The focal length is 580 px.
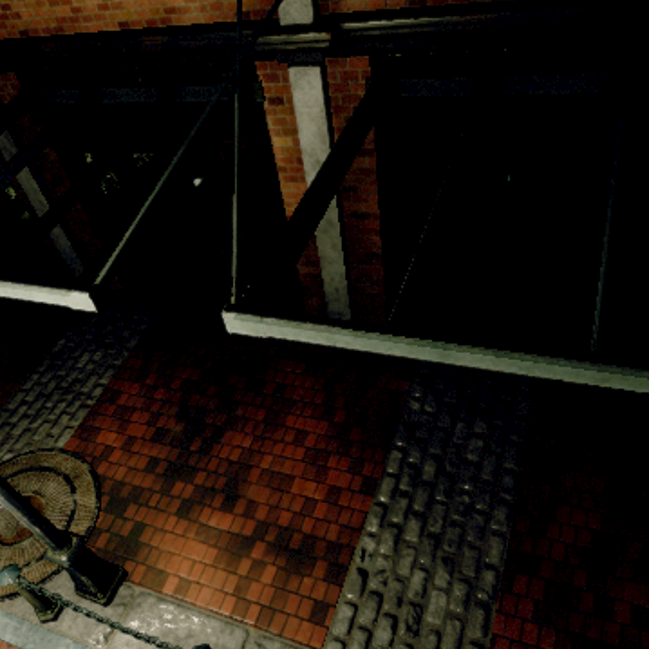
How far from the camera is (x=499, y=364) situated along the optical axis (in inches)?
118

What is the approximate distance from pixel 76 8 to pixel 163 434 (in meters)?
4.33

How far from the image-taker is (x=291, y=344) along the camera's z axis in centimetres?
733

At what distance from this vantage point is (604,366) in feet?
9.18

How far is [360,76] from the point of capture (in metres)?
5.41

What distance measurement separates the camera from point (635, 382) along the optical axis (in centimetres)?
280

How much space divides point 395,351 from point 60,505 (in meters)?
4.66

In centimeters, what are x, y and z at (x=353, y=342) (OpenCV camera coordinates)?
(15, 13, 324)

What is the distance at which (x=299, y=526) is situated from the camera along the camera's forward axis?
17.9 ft

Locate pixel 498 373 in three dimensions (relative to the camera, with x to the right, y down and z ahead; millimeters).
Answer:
(1881, 605, 6547)

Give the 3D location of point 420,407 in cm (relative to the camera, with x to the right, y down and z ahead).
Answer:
(102, 96, 633)

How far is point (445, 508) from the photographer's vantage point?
541cm

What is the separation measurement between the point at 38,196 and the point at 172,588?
17.5 feet

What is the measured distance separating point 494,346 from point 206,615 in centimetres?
371

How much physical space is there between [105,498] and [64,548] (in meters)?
1.43

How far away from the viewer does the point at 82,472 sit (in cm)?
622

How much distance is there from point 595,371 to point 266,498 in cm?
379

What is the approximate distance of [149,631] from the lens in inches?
190
